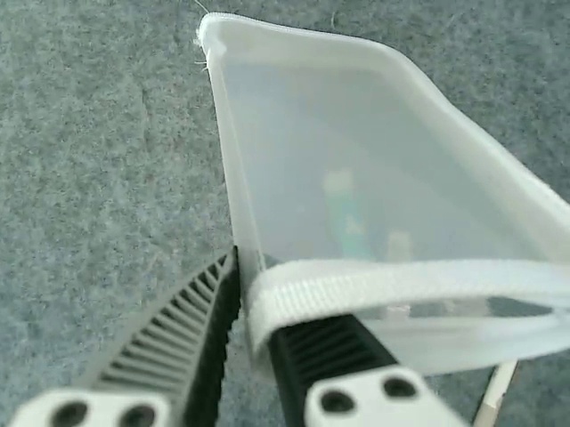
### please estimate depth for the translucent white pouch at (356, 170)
7.8 inches

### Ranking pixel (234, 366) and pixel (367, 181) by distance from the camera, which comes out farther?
pixel (234, 366)

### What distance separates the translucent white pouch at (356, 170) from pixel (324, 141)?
0.8 inches

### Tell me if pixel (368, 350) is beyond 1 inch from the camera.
yes

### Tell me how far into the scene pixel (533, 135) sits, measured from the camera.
11.4 inches

